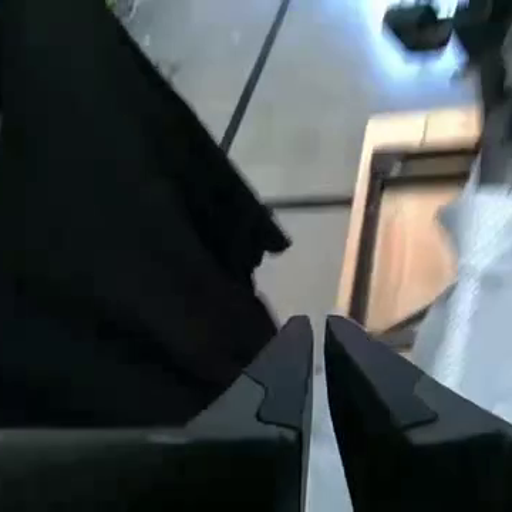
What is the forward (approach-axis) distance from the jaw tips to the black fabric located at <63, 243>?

0.219 metres

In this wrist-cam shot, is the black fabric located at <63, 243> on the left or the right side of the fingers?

left

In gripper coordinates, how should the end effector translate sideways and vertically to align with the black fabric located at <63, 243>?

0.167 metres to the left, 0.047 metres down

